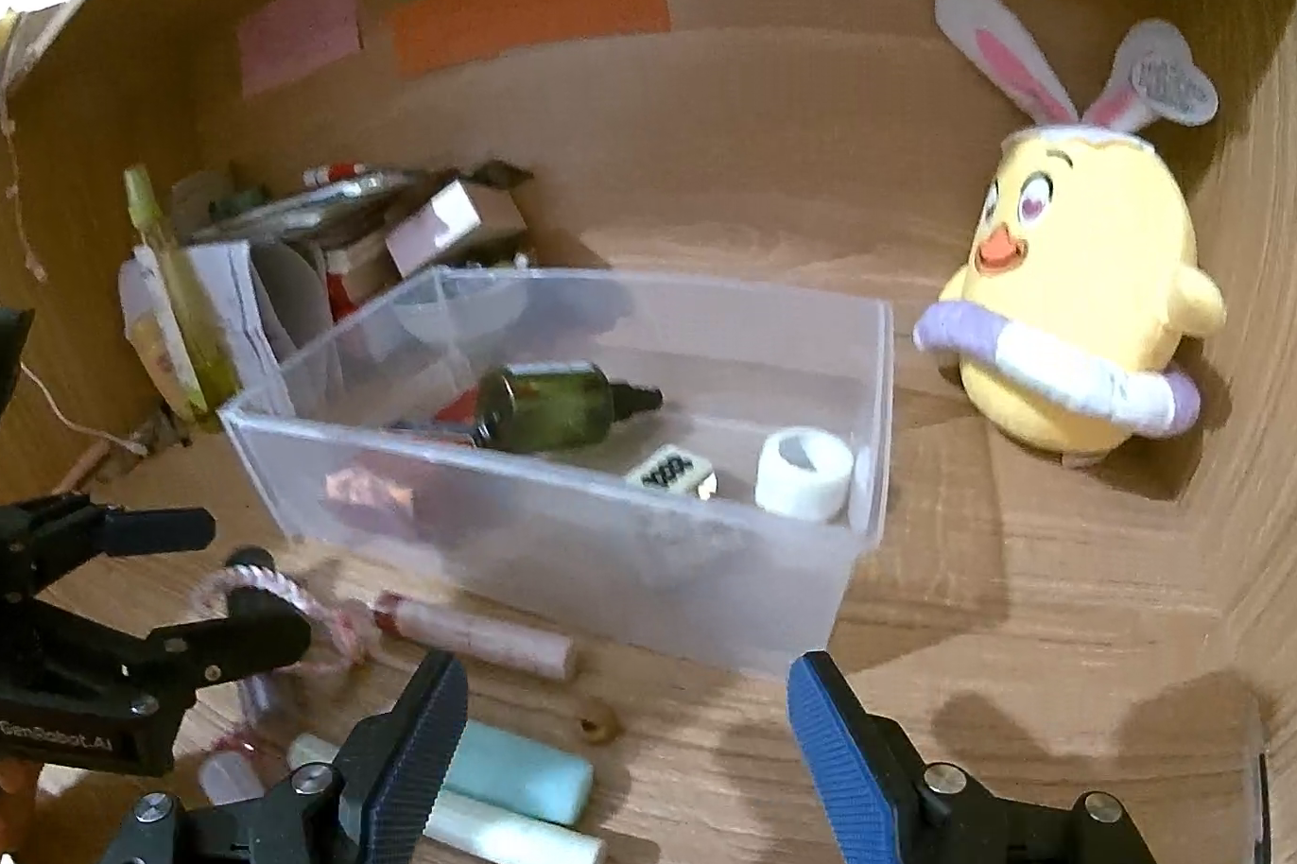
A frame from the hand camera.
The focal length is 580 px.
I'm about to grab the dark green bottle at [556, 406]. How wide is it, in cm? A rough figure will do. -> 4 centimetres
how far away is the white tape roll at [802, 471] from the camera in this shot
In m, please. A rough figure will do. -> 0.22 metres
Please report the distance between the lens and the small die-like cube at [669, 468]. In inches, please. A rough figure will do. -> 9 inches
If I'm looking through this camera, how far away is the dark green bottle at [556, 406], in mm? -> 249 millimetres
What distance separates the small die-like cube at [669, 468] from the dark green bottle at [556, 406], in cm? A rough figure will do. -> 6 centimetres
